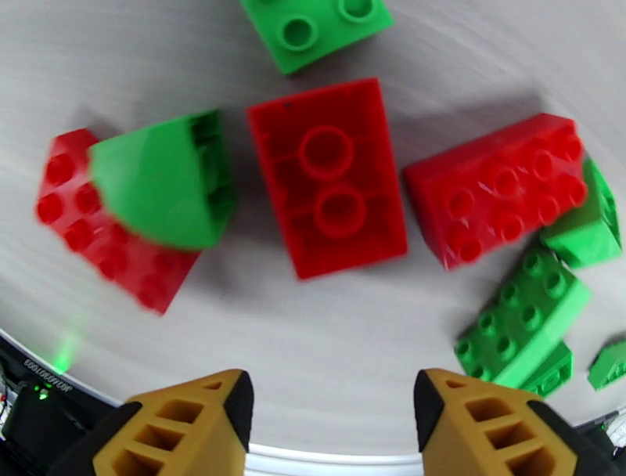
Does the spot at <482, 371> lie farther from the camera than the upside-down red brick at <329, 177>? yes
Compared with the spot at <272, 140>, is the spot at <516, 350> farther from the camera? yes
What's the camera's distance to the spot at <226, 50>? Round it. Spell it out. eight centimetres
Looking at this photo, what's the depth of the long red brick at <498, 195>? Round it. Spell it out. nine centimetres
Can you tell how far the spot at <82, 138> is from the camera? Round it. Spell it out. eight centimetres
